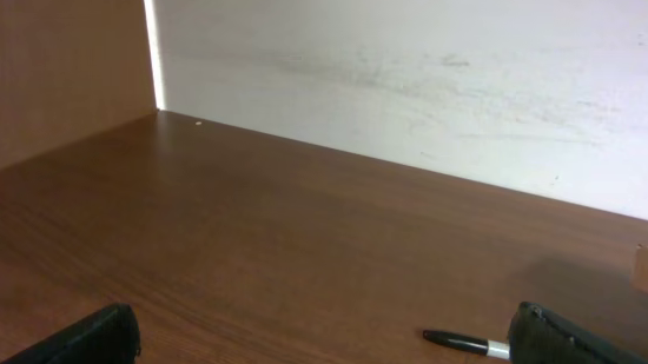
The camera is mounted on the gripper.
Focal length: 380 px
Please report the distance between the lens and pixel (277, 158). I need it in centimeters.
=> 60.9
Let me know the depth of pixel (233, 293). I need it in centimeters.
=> 34.4
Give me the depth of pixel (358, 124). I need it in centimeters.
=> 62.8
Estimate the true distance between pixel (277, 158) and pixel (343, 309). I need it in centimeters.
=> 32.2
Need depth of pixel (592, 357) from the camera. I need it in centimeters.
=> 6.6
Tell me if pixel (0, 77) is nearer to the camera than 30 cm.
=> No
